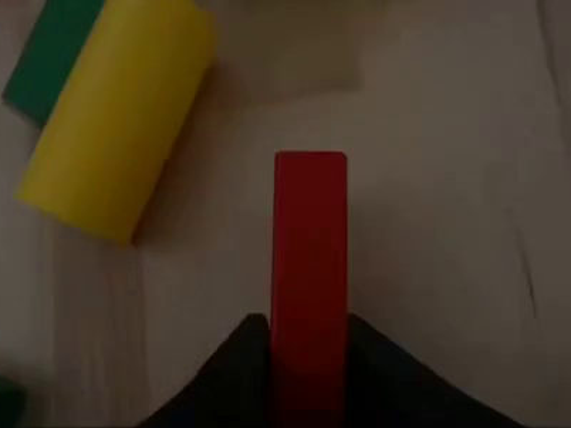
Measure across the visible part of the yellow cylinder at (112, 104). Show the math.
True size ≈ 2.9 cm
Opposite edges: (66, 83), (178, 135)
Size in the image = √((178 - 66)² + (135 - 83)²) = 123 px
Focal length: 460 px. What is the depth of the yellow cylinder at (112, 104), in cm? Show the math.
Distance from the camera = focal length × true size / size in the image = 460 × 2.9 / 123 = 10.8 cm
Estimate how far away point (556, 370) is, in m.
0.103
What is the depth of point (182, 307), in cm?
12.2
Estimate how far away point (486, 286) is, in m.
0.109
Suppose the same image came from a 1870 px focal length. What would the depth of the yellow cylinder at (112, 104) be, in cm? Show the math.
Distance from the camera = focal length × true size / size in the image = 1870 × 2.9 / 123 = 44.1 cm
